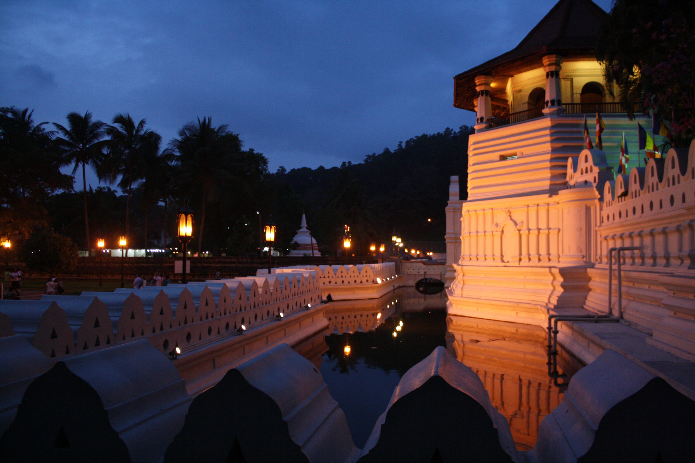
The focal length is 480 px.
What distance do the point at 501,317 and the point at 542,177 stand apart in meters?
6.30

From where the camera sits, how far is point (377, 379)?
8.49 metres

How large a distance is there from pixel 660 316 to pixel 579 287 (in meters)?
6.08

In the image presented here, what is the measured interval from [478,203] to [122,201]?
71463 millimetres

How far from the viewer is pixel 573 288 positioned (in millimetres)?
14352

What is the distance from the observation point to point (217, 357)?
7.92 m

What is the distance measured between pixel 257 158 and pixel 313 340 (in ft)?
143

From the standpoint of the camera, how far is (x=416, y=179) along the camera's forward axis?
255 ft

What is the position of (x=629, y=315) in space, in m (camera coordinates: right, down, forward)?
(5.78, 1.73, 9.92)

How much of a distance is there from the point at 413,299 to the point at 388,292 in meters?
2.52

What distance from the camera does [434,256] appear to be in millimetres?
59719

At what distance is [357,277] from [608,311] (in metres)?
13.2

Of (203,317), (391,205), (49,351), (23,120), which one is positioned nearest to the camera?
(49,351)

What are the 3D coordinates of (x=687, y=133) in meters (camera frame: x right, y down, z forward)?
(8.49, -2.45, 12.07)

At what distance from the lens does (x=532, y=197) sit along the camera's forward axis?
17.1m

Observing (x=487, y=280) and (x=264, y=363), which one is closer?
(x=264, y=363)

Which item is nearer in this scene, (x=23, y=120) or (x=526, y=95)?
(x=526, y=95)

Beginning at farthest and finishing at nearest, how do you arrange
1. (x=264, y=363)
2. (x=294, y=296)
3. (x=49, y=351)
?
1. (x=294, y=296)
2. (x=49, y=351)
3. (x=264, y=363)

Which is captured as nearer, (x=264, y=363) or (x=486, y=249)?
(x=264, y=363)

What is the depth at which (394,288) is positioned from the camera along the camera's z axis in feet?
109

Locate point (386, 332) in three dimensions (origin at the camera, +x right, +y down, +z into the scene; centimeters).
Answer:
(114, 292, 1395)

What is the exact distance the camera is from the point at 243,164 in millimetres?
43188

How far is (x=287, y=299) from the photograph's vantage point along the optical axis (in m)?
12.1
